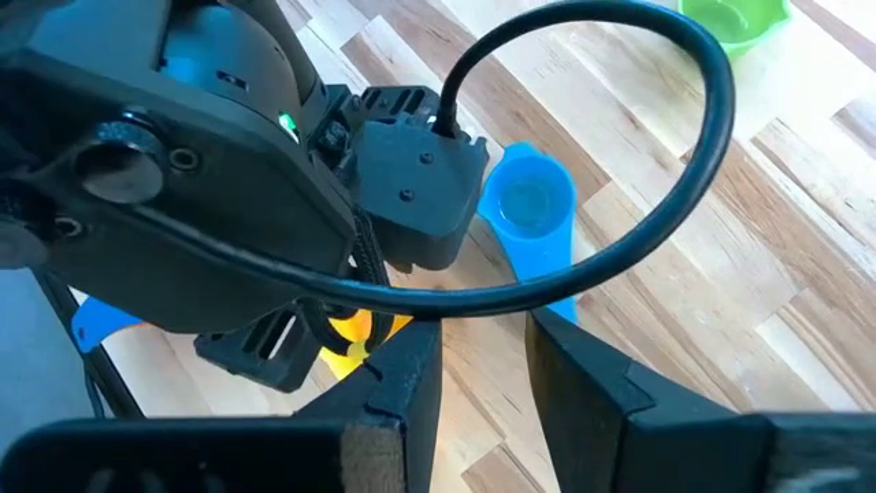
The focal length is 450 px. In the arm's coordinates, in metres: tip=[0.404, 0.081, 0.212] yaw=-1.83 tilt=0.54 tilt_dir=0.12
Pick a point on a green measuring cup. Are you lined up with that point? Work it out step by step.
Green measuring cup: at (743, 25)
Where the gripper would land: (490, 323)
Offset right in the picture: about 0.158 m
Offset up in the picture: about 0.206 m
Picture right, in the arm's axes = (cos(yaw), sin(yaw)) = (cos(-1.83), sin(-1.83)) = (-0.256, -0.967)
Picture up, in the arm's axes = (-sin(yaw), cos(yaw)) = (0.967, -0.256)
Move = offset right * picture right + offset up * picture up = 0.158 * (-0.256, -0.967) + 0.206 * (0.967, -0.256) = (0.159, -0.206) m
Goal = tip + move = (0.404, 0.081) + (0.159, -0.206) = (0.563, -0.125) m
Distance to move = sqrt(0.159^2 + (-0.206)^2) = 0.260 m
Lined up (within 0.02 m)? 0.260 >= 0.02, so no
